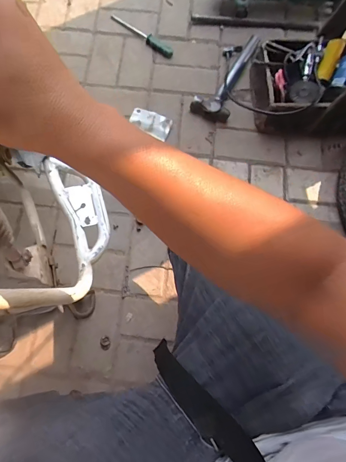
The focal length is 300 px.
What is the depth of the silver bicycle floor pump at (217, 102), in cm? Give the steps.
Opposite edges: (254, 35), (216, 122)
Physical size across the line of sight ≈ 27.7 cm
Size in pixels = √((254 − 216)² + (122 − 35)²) = 95 px
Distance from the camera = focal length × physical size / size in pixels = 300 × 27.7 / 95 = 87.5 cm
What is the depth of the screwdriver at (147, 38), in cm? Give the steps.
Opposite edges: (111, 15), (172, 55)
Physical size across the line of sight ≈ 22.7 cm
Size in pixels = √((172 − 111)² + (55 − 15)²) = 73 px
Distance from the camera = focal length × physical size / size in pixels = 300 × 22.7 / 73 = 93.3 cm
